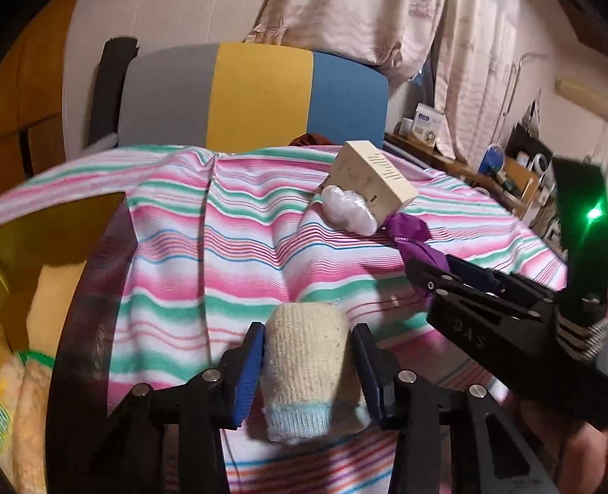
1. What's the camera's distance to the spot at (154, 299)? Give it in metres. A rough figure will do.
I'd estimate 0.14 m.
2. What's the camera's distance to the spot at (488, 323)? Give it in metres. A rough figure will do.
I'd estimate 0.08 m.
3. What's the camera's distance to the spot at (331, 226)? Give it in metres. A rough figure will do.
I'd estimate 0.25 m.
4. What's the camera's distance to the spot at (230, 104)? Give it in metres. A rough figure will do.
I'd estimate 0.75 m.
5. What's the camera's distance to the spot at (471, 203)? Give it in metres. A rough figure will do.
I'd estimate 0.54 m.
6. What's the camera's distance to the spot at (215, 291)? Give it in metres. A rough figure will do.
I'd estimate 0.15 m.
